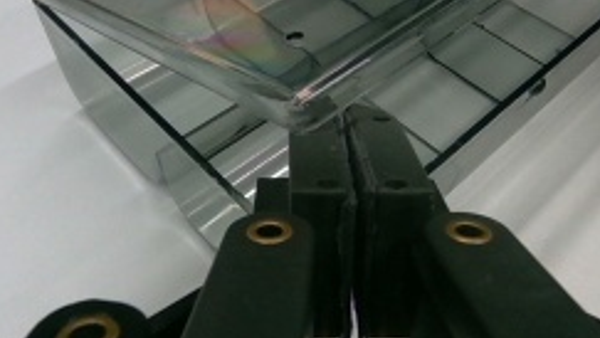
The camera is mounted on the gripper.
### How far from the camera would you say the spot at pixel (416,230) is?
8.3 centimetres

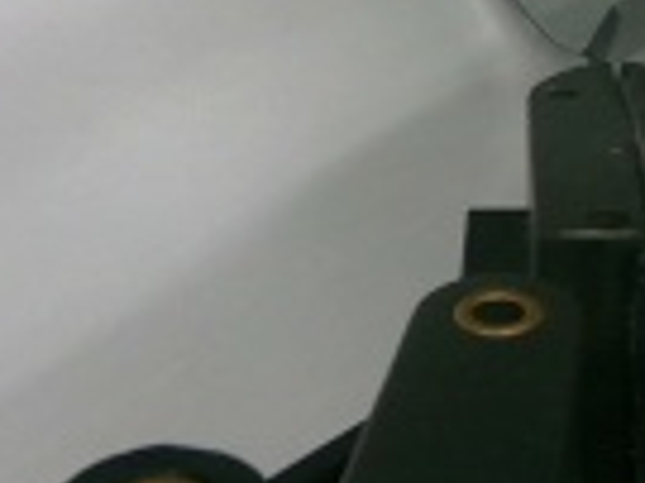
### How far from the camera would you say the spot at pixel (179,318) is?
12.5 centimetres

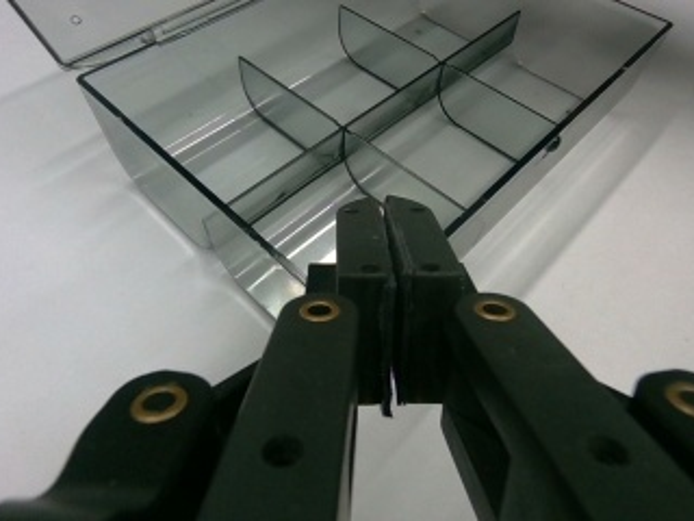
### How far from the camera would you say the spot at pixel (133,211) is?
17.8 centimetres

